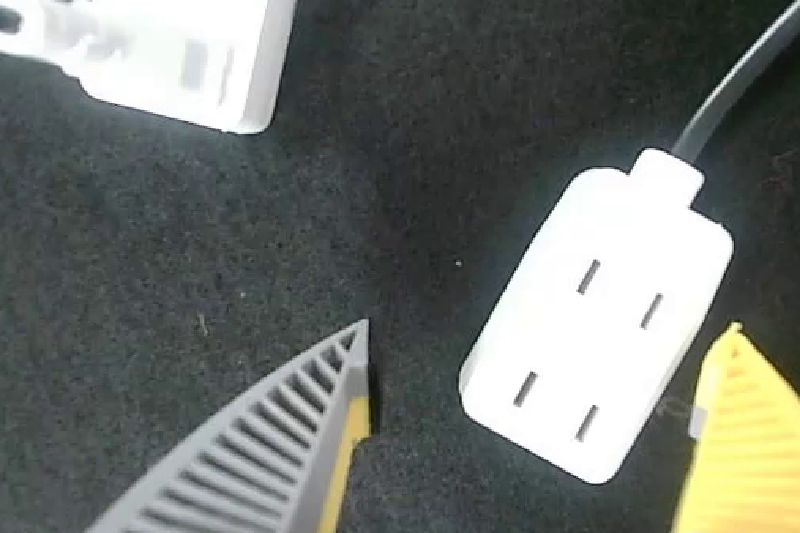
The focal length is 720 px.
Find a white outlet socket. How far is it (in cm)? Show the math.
Pixel: (595, 328)
Opposite edges: (524, 446), (684, 164)
Size in the image = sqrt((684 - 524)^2 + (446 - 164)^2) = 324 px
Real size ≈ 5.5 cm
Distance from the camera = focal length * real size / size in the image = 720 * 5.5 / 324 = 12.2 cm
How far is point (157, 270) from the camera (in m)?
0.145
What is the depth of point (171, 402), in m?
0.147
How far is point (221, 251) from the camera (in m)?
0.144
